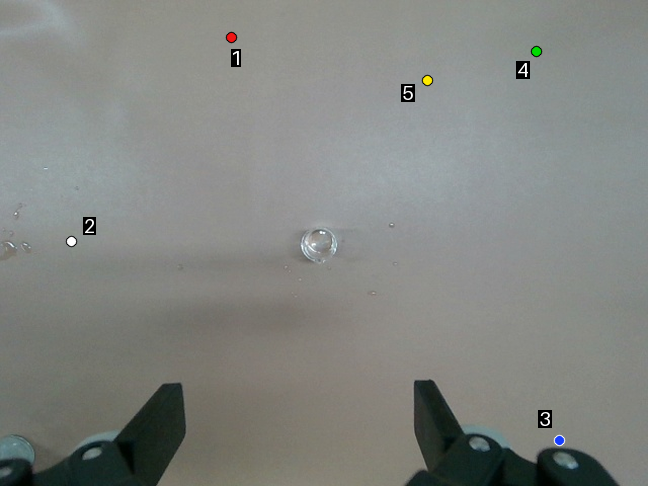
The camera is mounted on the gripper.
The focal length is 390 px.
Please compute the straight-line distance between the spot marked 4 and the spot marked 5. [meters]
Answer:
The real-world distance between the spot marked 4 and the spot marked 5 is approximately 0.169 m.
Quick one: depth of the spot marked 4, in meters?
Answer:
The image puts the spot marked 4 at a depth of 0.584 m.
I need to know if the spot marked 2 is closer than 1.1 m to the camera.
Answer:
yes
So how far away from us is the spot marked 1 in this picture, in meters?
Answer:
Looking through the camera, the spot marked 1 is about 0.592 m away.
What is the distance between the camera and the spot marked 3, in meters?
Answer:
Judging by eye, the spot marked 3 is 0.647 m from the camera.
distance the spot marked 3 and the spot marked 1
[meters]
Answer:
The estimated distance from the spot marked 1 to the spot marked 3 is 0.837 m.
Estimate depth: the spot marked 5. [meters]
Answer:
The distance from the camera to the spot marked 5 comes out to 0.592 m.
